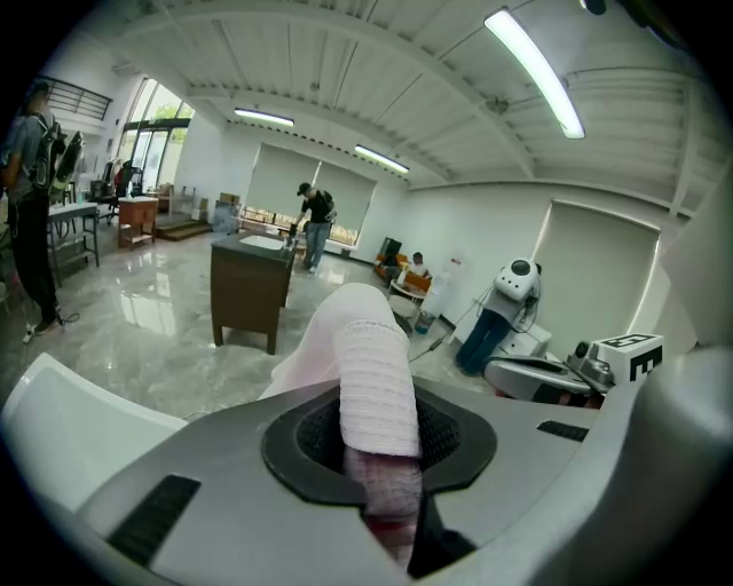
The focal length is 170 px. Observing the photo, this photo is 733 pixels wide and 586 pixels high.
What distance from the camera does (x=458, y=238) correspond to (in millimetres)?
3173

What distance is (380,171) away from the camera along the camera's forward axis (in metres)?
4.582

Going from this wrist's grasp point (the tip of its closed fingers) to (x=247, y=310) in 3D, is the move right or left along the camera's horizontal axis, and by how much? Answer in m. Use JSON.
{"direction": "left", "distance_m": 0.829}

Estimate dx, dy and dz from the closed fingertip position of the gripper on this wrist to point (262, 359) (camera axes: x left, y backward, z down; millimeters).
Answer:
(819, -986, 442)

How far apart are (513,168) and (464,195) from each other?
3.955 ft

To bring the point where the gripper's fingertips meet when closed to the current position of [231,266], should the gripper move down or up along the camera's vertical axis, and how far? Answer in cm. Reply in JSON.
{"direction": "up", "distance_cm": 20.6}

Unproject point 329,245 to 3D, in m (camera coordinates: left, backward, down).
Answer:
(1.359, -5.084, -1.421)

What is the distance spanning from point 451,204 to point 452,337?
288.4 cm

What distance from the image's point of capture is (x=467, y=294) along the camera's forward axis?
9.205 feet

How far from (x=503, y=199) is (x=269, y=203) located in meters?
5.467

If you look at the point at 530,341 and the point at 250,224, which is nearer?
the point at 530,341

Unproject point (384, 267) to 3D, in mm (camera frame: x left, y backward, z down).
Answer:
(-248, -4226, -615)

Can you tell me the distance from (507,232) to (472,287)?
1.071 meters

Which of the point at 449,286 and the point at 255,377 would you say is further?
the point at 449,286

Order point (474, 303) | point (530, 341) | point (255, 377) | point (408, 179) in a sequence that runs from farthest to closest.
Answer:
point (408, 179) > point (474, 303) > point (530, 341) > point (255, 377)

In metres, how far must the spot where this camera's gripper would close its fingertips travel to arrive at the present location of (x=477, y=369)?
2.107

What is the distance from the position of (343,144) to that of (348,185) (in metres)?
1.205

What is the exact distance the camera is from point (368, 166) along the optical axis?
4419 millimetres

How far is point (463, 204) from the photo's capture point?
313.9cm

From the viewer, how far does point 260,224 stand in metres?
4.042

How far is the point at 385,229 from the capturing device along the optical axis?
537.6 cm

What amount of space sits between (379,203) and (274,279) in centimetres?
492.9

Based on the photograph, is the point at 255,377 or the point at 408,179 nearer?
the point at 255,377

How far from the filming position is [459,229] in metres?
3.173

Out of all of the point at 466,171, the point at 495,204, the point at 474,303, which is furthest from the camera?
the point at 466,171

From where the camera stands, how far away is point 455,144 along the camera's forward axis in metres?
2.179

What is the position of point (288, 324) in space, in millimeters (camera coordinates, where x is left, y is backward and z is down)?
(842, -1585, 316)
